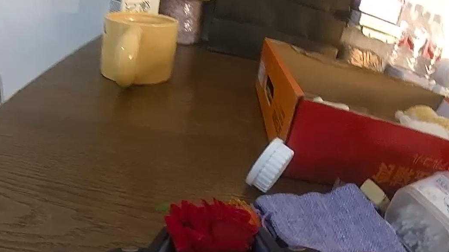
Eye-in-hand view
* **the ribbed white plastic cap at (271,165) width estimate (cm):** 2.0
* **the ribbed white plastic cap at (271,165) size along longest axis (cm):** 3.7
* **measured depth of the cardboard box at (362,143) (cm):** 24.1
